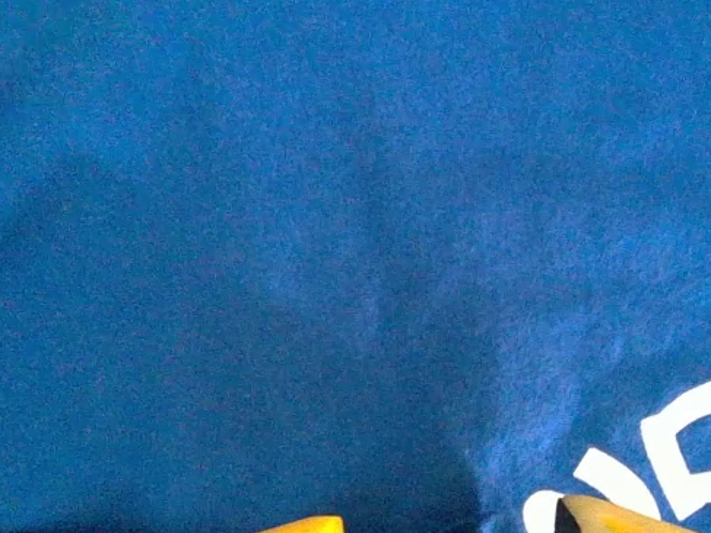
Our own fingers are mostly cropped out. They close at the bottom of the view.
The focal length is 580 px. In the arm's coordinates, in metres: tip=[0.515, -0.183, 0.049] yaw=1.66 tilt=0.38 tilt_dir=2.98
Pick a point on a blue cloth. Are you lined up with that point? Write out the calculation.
Blue cloth: pixel (371, 243)
Spot straight below the gripper: (437, 471)
Error right in the image ≈ -0.013 m
Error up in the image ≈ 0.047 m
Image right, in the arm's axes = (cos(yaw), sin(yaw)) = (cos(1.66), sin(1.66)) = (-0.089, 0.996)
Image up, in the arm's axes = (-sin(yaw), cos(yaw)) = (-0.996, -0.089)
Move = error right × image right + error up × image up = -0.013 × (-0.089, 0.996) + 0.047 × (-0.996, -0.089) = (-0.046, -0.017) m
New position = tip + move = (0.515, -0.183) + (-0.046, -0.017) = (0.469, -0.200) m
Distance to move = √((-0.046)² + (-0.017)²) = 0.049 m
Lined up (within 0.02 m)? 0.049 ≥ 0.02, so no
